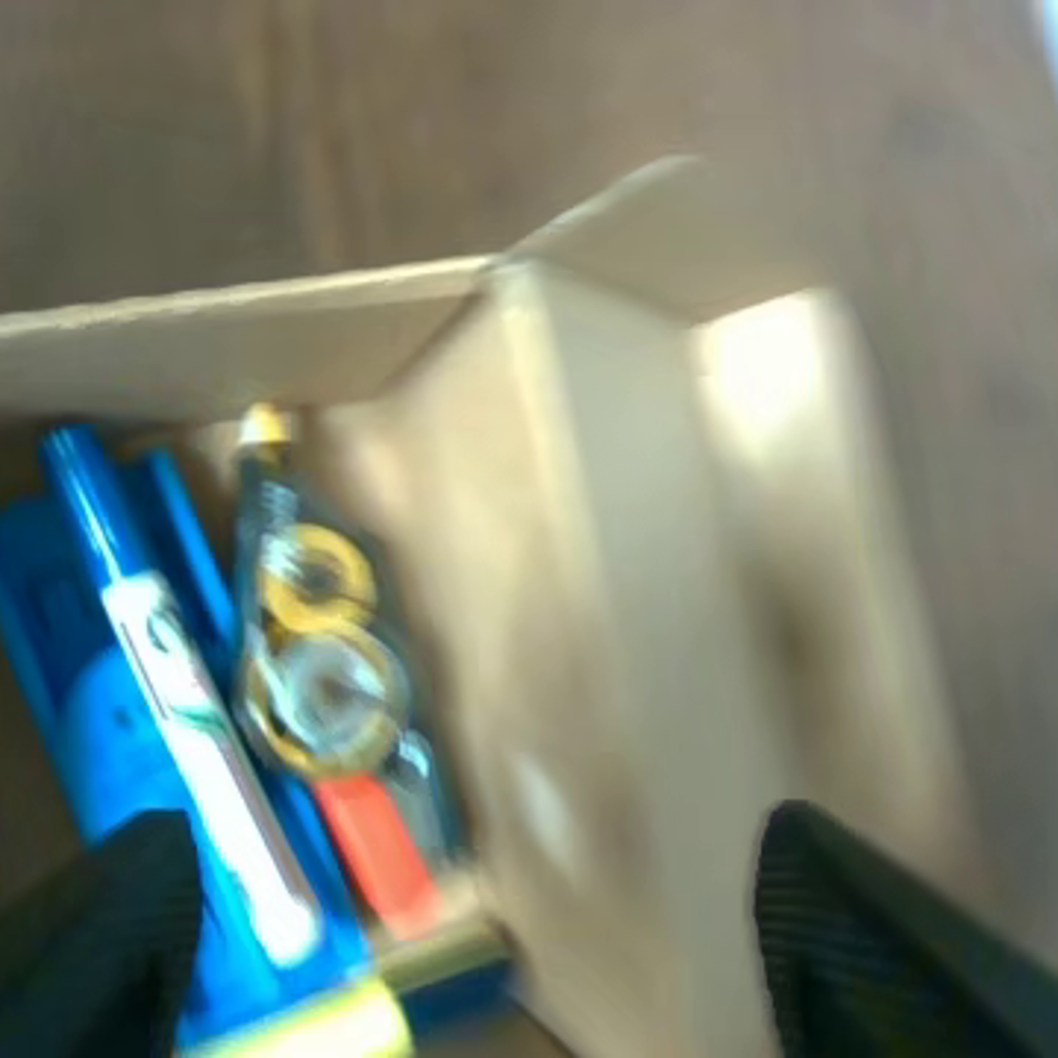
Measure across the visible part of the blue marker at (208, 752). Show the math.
Physical size ≈ 13.6 cm
Endpoints: (56, 430), (305, 957)
Size in the image = √((305 - 56)² + (957 - 430)²) = 583 px
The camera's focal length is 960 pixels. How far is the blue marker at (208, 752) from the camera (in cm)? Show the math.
Depth = focal length · physical size / size in the image = 960 · 13.6 / 583 = 22.4 cm
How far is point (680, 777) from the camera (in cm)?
21.1
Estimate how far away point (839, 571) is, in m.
0.291
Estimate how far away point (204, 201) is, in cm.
27.3
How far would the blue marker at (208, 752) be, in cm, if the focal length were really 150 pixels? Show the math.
Depth = focal length · physical size / size in the image = 150 · 13.6 / 583 = 3.5 cm
